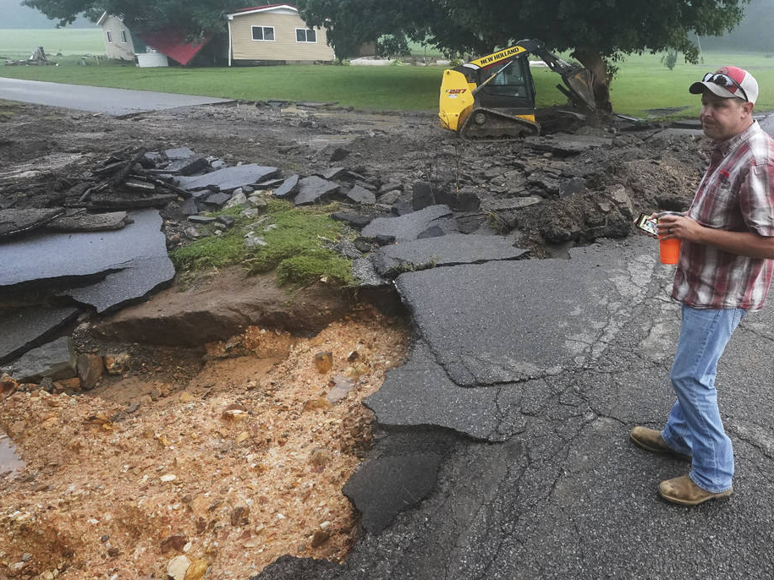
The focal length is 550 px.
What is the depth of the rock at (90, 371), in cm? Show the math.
Edge pixels: (89, 353), (89, 389)
Physical size: about 31.0 cm
Size in pixels = 389 - 353 = 36 px
Distance from the camera = focal length * physical size / size in pixels = 550 * 31.0 / 36 = 473.6 cm
